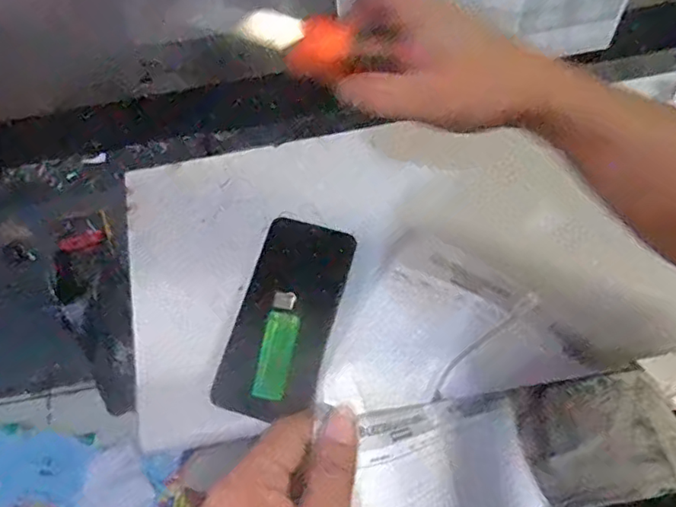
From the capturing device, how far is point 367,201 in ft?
1.612

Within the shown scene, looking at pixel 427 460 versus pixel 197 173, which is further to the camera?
pixel 197 173

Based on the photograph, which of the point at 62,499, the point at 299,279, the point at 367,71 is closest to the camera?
the point at 367,71

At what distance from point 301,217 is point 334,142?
0.077 metres

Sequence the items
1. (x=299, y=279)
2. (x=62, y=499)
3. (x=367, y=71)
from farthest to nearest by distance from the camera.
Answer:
1. (x=62, y=499)
2. (x=299, y=279)
3. (x=367, y=71)

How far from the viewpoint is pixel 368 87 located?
1.063ft

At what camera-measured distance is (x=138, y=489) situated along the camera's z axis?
3.406 ft

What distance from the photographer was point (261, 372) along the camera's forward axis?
1.414 ft

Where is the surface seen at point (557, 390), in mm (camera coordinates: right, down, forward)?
(199, 125, 516)

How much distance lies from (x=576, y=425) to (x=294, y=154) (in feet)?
1.134

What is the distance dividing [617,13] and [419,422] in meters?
0.482

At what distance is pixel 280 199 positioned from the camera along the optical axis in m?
0.499

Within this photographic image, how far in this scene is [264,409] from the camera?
0.427 metres

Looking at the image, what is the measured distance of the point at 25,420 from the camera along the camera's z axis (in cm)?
103.4

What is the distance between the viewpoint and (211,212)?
0.500 meters

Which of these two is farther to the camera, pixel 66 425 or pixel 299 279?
pixel 66 425

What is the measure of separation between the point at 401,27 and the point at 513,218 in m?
0.233

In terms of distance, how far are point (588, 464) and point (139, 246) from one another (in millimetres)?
428

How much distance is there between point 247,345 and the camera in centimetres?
45.3

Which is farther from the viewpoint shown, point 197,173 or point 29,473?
point 29,473

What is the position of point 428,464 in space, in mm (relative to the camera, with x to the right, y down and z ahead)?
(55, 130, 349)

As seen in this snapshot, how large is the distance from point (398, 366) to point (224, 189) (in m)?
0.252

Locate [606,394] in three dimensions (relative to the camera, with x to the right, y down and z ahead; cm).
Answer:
(23.8, 12.5, 50.4)
